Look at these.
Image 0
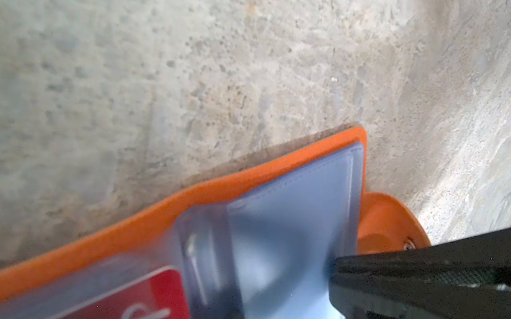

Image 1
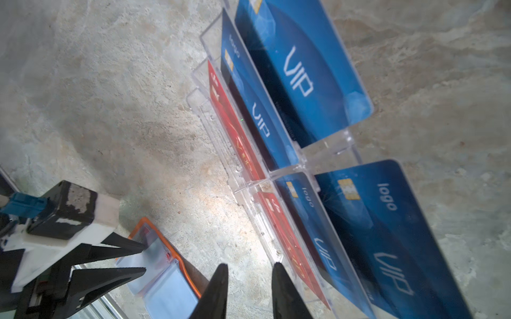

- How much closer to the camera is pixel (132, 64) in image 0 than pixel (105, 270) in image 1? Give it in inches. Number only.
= 4.9
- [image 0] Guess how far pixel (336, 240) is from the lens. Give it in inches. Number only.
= 4.6
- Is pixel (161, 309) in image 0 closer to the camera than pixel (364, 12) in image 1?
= Yes
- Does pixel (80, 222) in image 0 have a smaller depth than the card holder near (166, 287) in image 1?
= Yes
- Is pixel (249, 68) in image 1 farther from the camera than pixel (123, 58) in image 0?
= Yes
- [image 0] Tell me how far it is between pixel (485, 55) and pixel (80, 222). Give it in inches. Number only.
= 8.2
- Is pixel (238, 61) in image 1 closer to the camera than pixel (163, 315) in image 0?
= No
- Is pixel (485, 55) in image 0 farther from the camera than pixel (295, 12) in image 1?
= Yes
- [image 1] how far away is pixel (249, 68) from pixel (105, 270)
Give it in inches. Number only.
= 9.2
